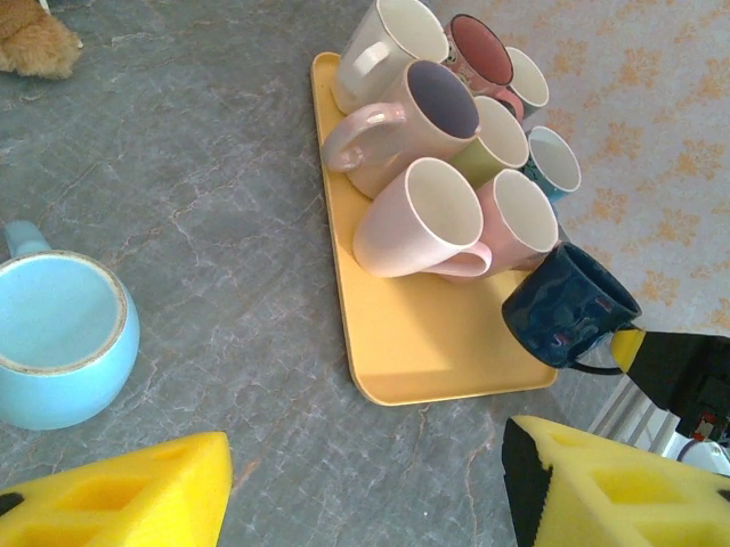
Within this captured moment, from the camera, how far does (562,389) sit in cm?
51.4

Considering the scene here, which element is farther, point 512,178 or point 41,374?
point 512,178

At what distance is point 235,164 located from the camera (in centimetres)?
39.3

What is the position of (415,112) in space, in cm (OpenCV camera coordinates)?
(4.5, -13.1, 36.0)

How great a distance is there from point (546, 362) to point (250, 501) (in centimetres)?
27.3

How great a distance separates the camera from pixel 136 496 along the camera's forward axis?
0.066 m

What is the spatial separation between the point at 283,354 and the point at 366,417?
88mm

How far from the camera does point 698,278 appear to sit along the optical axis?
2.021 ft

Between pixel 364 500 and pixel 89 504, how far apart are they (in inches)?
12.13

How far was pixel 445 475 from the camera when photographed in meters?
0.389

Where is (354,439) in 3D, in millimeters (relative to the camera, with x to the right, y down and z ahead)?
(-4, 132, 358)

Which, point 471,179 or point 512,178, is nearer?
point 512,178

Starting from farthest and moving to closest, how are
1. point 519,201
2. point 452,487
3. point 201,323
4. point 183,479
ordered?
point 519,201
point 452,487
point 201,323
point 183,479

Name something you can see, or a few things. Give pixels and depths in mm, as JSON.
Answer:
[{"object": "pale blue mug", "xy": [63, 336], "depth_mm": 193}]

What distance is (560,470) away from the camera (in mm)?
68

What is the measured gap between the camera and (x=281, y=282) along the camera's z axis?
1.230 feet

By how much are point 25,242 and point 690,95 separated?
2.307ft

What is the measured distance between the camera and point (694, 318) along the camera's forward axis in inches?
25.03
